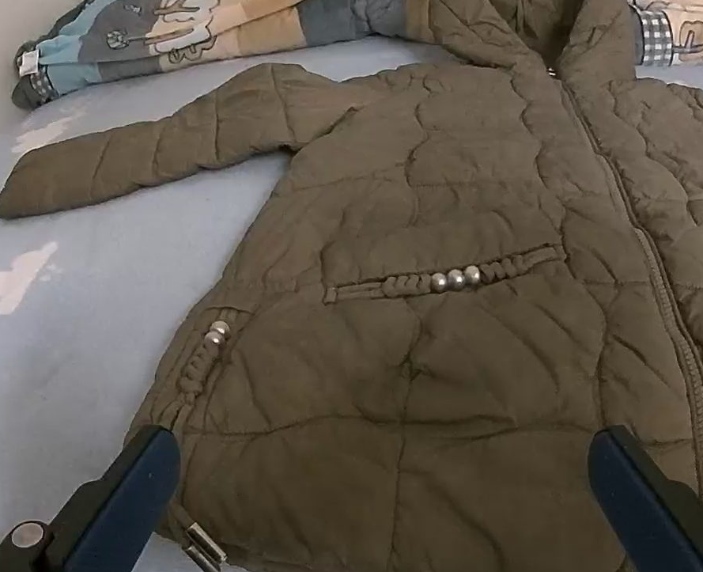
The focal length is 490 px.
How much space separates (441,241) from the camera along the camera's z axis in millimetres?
268

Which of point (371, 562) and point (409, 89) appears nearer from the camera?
point (371, 562)

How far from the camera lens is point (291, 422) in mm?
197

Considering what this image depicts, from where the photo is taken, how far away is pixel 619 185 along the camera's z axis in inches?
11.84

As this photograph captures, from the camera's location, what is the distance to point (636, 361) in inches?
7.64

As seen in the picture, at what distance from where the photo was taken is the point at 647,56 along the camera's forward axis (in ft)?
1.932

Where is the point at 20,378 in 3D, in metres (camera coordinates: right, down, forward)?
(-0.225, 0.061, 0.271)

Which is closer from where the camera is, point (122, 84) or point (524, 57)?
point (524, 57)

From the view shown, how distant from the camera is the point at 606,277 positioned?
0.763 feet

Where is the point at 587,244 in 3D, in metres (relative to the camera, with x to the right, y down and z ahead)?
(0.133, -0.024, 0.252)

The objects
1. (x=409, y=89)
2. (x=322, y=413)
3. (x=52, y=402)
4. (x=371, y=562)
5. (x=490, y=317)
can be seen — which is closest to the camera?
(x=371, y=562)

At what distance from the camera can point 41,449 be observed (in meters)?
0.229

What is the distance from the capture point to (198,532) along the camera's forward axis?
0.567ft

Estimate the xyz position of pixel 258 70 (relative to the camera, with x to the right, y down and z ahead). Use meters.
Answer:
(-0.105, -0.236, 0.494)

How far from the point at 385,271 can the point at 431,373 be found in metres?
0.068

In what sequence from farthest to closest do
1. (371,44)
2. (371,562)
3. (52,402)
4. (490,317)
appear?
(371,44) → (52,402) → (490,317) → (371,562)

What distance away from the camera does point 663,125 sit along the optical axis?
391 mm

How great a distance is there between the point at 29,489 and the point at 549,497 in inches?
10.25

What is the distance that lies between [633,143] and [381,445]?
34.3 centimetres

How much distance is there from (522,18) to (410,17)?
0.189 m

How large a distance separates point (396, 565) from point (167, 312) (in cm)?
21.4

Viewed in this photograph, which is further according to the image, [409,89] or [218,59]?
[218,59]

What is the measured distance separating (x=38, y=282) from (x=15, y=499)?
0.201 metres
